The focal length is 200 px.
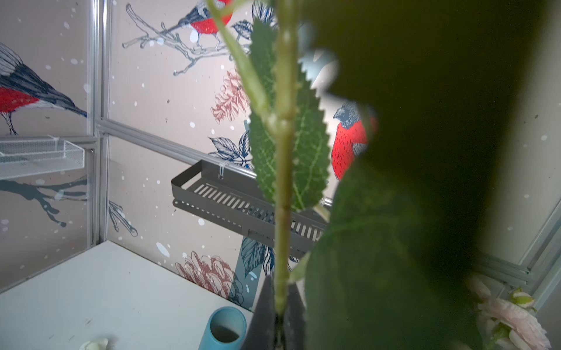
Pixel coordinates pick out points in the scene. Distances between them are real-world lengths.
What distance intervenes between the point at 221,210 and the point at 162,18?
1.786 ft

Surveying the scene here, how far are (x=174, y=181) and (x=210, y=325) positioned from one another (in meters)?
0.287

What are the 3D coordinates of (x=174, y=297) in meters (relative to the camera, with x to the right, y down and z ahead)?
(-0.326, 0.365, 0.612)

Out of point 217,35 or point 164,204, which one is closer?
point 217,35

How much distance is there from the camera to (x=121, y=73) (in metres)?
0.615

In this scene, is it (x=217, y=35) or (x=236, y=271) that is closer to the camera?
(x=217, y=35)

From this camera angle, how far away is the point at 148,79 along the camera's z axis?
602 mm

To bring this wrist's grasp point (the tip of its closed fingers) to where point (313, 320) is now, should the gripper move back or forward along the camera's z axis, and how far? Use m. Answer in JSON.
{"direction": "back", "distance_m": 0.037}

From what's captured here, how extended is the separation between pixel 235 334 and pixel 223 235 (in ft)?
0.974

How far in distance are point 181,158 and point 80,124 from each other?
1.166 feet

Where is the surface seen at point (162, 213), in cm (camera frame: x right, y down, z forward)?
(-40.8, 13.6, 68.6)

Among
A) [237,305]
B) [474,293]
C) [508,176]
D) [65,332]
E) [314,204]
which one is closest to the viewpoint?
[314,204]

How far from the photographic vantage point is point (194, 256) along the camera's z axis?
68.4 cm

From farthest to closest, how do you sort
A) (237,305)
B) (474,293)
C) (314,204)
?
(237,305), (474,293), (314,204)

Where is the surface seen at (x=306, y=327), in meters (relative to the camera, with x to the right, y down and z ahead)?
(0.009, 0.047, 0.063)

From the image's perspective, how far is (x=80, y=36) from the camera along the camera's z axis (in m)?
0.556

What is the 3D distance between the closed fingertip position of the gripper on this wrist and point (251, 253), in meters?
0.577

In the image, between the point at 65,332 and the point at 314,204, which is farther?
the point at 65,332

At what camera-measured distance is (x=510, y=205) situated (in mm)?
429

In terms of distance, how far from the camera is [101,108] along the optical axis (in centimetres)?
63.5

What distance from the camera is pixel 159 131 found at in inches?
24.66

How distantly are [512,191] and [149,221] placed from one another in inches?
39.90

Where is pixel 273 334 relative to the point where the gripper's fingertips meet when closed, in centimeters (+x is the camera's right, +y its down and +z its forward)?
(-0.1, -0.3, -3.3)

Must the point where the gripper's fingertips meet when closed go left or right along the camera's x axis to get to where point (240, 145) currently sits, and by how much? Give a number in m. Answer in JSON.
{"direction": "left", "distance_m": 0.112}

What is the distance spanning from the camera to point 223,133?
58.3 cm

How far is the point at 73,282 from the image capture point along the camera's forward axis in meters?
0.573

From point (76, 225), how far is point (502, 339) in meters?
1.128
